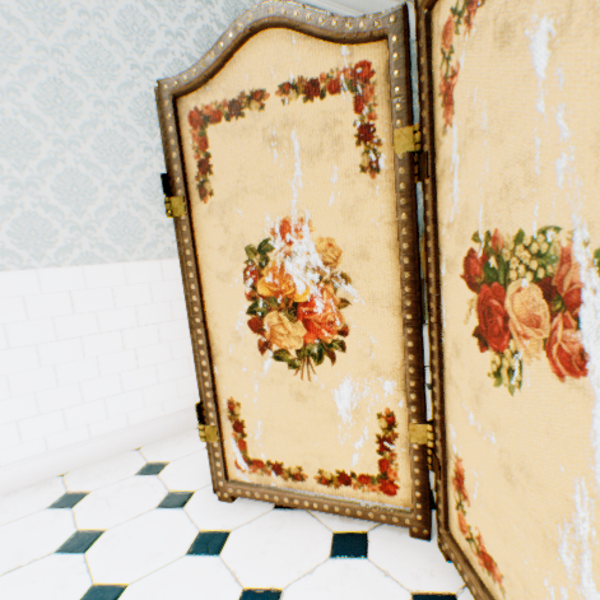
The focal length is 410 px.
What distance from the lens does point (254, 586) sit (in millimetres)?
1403

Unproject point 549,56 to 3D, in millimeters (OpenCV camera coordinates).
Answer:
(452, -436, 731)

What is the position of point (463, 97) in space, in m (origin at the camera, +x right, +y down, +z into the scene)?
(0.42, -0.52, 1.05)

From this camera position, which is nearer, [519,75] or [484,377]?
[519,75]

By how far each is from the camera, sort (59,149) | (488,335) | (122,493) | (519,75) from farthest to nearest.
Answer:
(59,149) → (122,493) → (488,335) → (519,75)

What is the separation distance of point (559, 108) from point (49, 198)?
2.44 meters

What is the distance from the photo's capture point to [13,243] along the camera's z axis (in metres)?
2.25

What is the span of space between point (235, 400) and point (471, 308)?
3.75 ft

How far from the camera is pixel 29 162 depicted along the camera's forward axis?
7.48 ft

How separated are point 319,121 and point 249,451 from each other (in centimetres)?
141

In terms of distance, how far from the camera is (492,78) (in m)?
0.91

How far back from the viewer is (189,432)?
2.77m

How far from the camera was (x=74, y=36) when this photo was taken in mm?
2377

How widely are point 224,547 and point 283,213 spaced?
4.44ft

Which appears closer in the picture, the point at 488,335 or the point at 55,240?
the point at 488,335

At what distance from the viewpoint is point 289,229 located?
1590 mm

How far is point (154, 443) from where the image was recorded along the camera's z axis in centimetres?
265

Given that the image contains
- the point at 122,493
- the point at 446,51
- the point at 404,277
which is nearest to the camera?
the point at 446,51

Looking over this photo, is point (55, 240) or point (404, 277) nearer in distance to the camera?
point (404, 277)

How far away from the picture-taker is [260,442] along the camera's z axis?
1.81 metres

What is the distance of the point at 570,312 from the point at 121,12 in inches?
113

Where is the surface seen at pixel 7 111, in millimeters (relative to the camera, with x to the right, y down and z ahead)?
(-1481, -951, 2222)

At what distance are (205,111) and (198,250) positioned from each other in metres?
0.55
